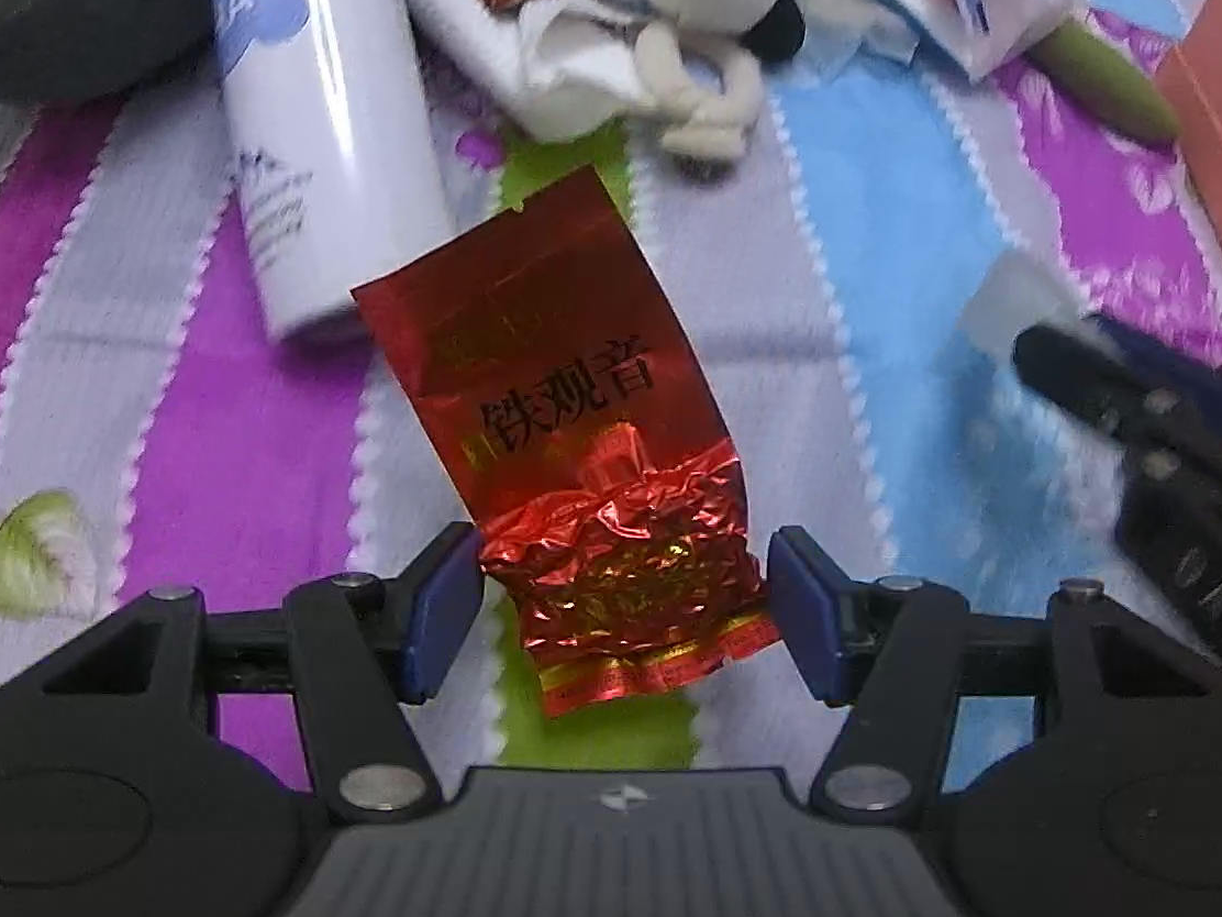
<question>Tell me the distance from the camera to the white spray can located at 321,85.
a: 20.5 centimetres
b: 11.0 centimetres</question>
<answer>a</answer>
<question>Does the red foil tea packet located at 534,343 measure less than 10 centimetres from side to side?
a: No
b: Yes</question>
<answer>b</answer>
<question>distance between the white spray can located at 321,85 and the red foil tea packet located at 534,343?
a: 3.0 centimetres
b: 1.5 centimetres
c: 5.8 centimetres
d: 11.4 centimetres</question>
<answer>d</answer>
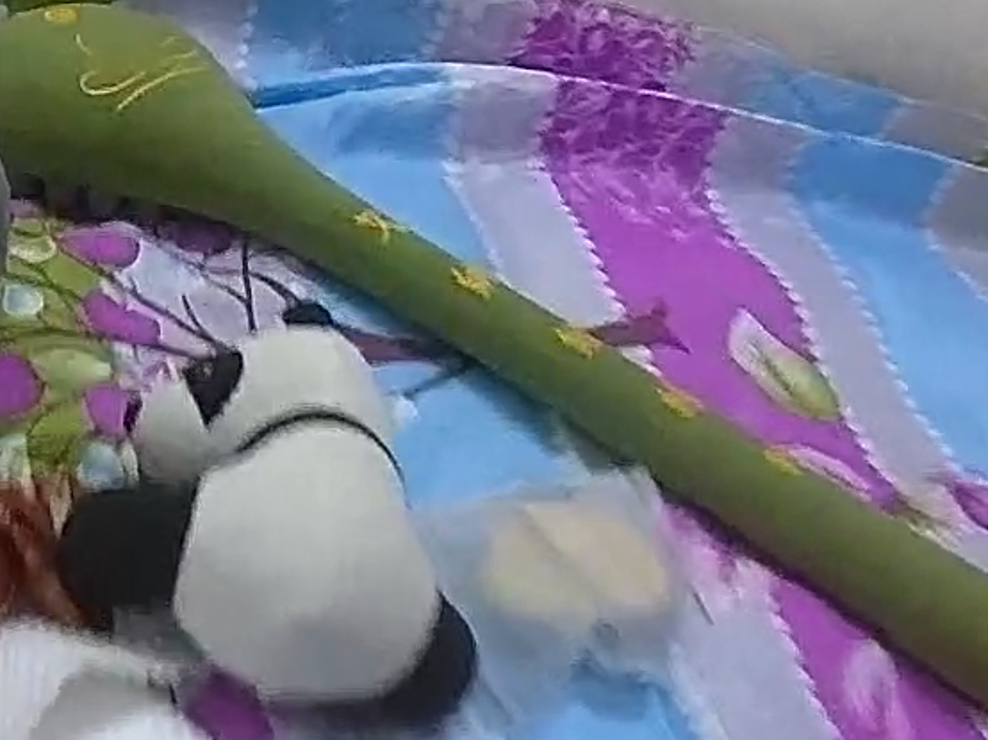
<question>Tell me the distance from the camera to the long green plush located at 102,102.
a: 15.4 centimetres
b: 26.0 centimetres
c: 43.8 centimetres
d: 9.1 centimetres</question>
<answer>c</answer>
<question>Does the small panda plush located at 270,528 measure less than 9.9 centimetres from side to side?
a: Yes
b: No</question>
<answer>a</answer>
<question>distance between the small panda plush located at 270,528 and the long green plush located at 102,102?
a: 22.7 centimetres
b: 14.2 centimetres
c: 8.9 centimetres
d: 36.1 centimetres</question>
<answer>a</answer>
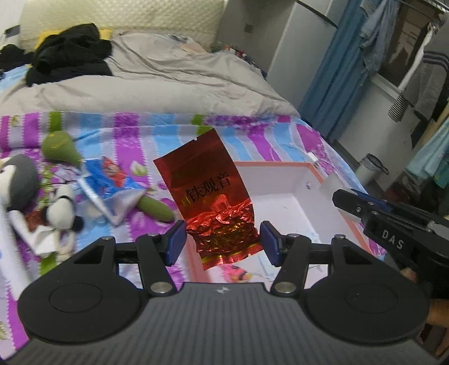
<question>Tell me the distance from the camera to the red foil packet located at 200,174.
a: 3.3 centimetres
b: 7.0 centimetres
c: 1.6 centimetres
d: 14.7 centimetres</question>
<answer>d</answer>
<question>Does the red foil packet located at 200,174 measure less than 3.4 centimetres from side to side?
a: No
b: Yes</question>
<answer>a</answer>
